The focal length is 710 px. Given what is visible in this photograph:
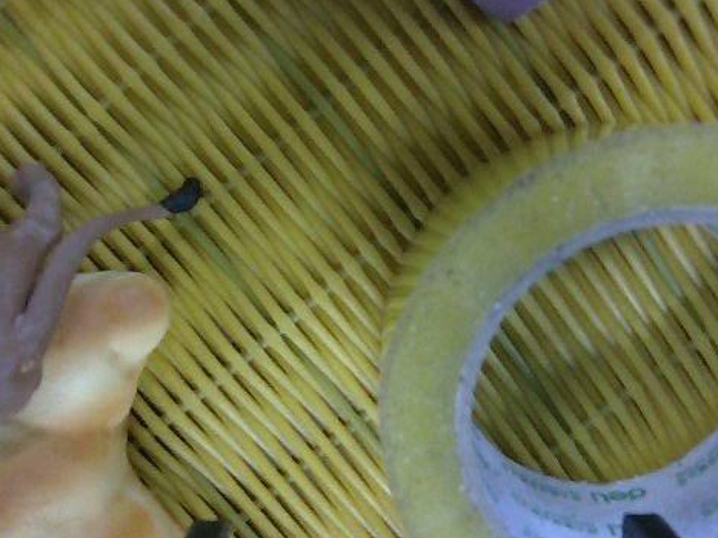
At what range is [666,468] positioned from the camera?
0.182 m

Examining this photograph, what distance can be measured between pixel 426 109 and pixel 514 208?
0.056 meters

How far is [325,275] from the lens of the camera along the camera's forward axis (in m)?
0.178

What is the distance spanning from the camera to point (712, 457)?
6.95 inches

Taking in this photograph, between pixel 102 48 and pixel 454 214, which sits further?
pixel 102 48

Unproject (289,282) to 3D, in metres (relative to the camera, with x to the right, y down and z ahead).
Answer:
(-0.017, 0.003, 0.179)

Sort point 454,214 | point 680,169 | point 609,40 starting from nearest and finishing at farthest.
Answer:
point 680,169 → point 454,214 → point 609,40

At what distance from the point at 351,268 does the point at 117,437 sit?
0.231ft

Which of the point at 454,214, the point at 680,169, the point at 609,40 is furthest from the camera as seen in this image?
the point at 609,40

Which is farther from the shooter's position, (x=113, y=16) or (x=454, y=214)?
(x=113, y=16)

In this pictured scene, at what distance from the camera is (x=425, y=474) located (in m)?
0.133

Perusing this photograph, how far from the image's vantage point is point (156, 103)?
0.562 feet

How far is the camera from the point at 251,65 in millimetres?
169

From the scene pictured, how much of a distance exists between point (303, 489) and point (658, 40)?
0.143m

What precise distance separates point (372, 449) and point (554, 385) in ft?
0.165

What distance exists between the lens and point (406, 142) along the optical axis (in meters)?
0.172

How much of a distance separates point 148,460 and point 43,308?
0.067 m

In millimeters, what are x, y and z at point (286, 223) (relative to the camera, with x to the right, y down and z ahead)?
(-18, -11, 176)

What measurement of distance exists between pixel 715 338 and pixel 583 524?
58 mm

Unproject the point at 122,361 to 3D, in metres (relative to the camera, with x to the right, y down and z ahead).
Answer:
(-0.055, 0.022, 0.165)

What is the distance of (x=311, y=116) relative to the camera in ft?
0.560

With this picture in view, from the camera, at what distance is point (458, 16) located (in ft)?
0.538

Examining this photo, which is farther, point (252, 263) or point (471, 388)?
point (252, 263)
